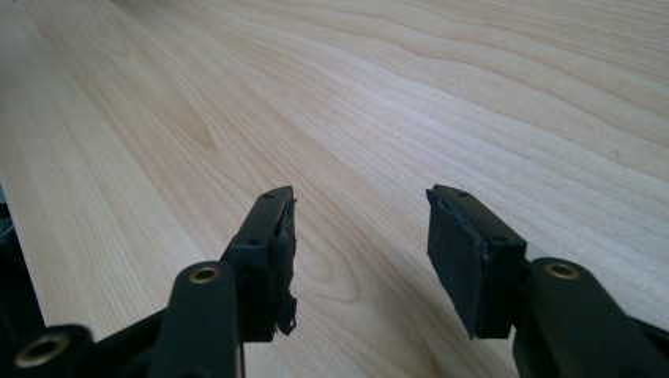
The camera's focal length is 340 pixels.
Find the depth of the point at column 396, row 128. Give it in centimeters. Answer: Looks like 16.0 centimeters.
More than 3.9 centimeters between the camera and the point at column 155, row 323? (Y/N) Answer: Y
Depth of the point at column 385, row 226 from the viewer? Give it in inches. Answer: Close to 5.5 inches.
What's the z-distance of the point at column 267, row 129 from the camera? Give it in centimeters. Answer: Around 18.2 centimeters.
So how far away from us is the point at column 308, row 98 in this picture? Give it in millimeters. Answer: I'd estimate 185 millimeters.
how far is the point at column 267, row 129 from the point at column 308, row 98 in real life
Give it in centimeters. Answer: approx 2.8 centimeters
